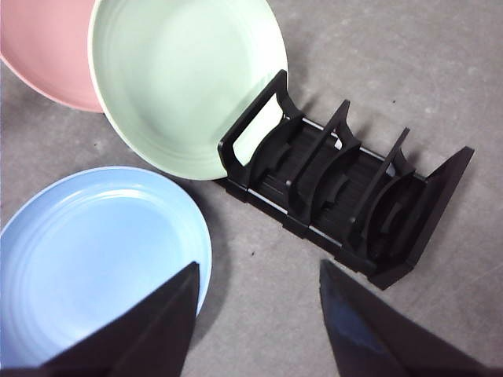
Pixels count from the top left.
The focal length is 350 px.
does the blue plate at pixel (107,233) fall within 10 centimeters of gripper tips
no
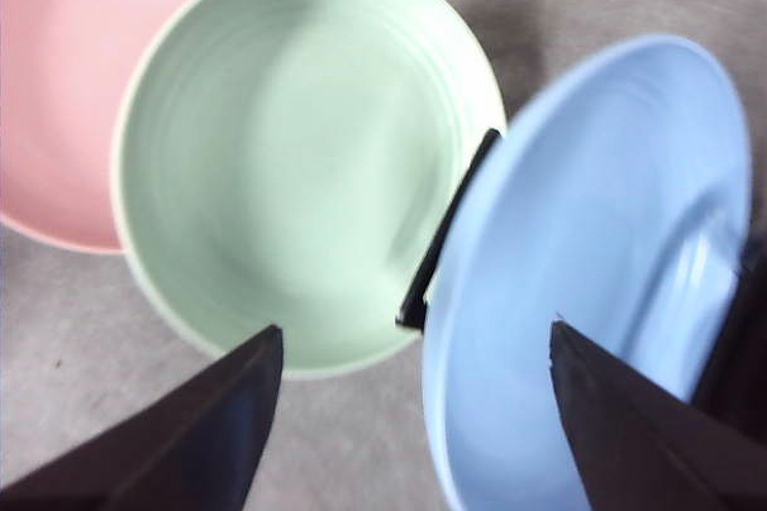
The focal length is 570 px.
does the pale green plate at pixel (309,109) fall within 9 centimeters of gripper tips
no
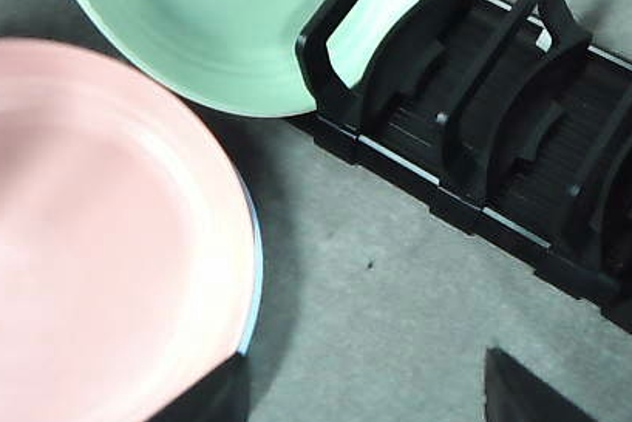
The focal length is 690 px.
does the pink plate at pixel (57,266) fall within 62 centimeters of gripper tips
yes
